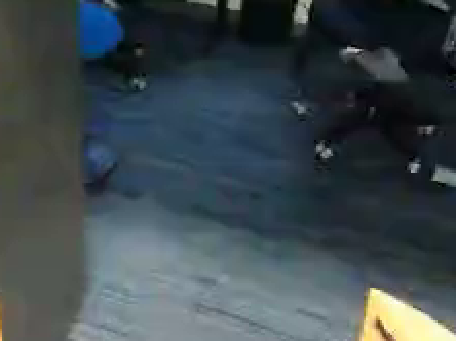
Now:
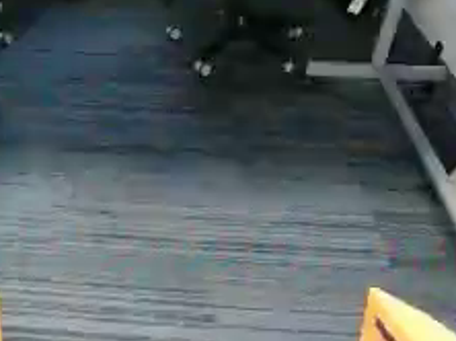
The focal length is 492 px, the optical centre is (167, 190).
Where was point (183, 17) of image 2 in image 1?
[312, 94]
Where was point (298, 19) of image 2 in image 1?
[432, 118]
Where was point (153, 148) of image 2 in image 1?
[262, 226]
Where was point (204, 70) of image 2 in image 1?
[325, 154]
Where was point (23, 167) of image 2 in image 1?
[137, 218]
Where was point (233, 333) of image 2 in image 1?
out of view
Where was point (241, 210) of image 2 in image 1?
[343, 313]
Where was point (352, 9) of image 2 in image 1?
out of view
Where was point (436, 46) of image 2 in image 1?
out of view
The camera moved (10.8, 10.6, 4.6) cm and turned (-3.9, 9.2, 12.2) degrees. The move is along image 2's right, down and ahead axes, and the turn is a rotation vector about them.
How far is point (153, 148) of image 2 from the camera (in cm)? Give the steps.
Match in image 1: (262, 226)
Lens distortion: small
With the camera's turn undone = (262, 226) rotated by (3.9, -9.2, -12.2) degrees = (184, 180)
Disparity in y = 180 - 148 = 32 px
Pixels from centre = 180 - 190 = -10 px
Depth = (focal length · move down - pixels from centre · move ahead) / disparity = (492 · 10.6 - (-10) · 4.6) / 32 = (5215.2 - (-46)) / 32 = 5261.2 / 32 = 164.4 cm
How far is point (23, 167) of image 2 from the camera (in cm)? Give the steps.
Match in image 1: (137, 218)
Lens distortion: small
With the camera's turn undone = (137, 218) rotated by (3.9, -9.2, -12.2) degrees = (60, 199)
Disparity in x = 60 - 23 = 37 px
Pixels from centre = 60 - 167 = -107 px
Depth = (focal length · move right - pixels from centre · move ahead) / disparity = (492 · 10.8 - (-107) · 4.6) / 37 = (5313.6 - (-492.2)) / 37 = 5805.8 / 37 = 156.9 cm
